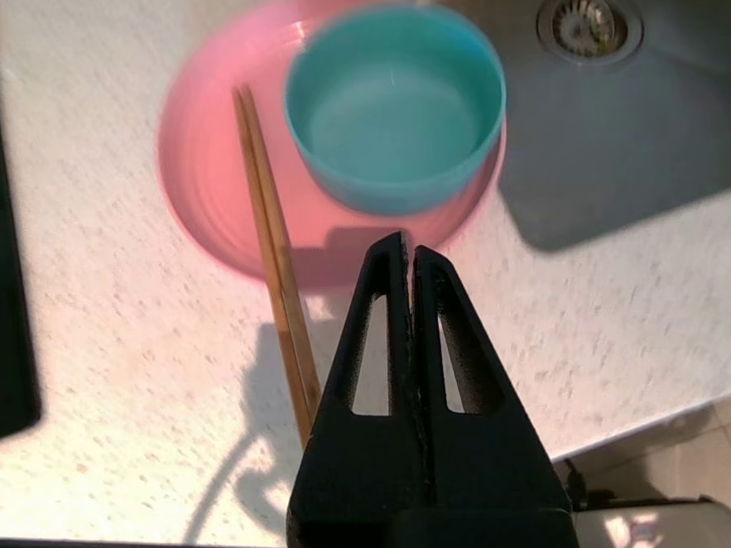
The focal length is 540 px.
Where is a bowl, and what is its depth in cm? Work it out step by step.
Pixel: (396, 77)
Endpoints: (355, 11), (443, 201)
Size in the image = √((443 − 355)² + (201 − 11)²) = 209 px
Real size ≈ 12.1 cm
Distance = focal length × real size ÷ size in the image = 540 × 12.1 ÷ 209 = 31.3 cm
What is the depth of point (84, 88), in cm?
36.8
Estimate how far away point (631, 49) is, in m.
0.57
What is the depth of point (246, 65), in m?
0.35
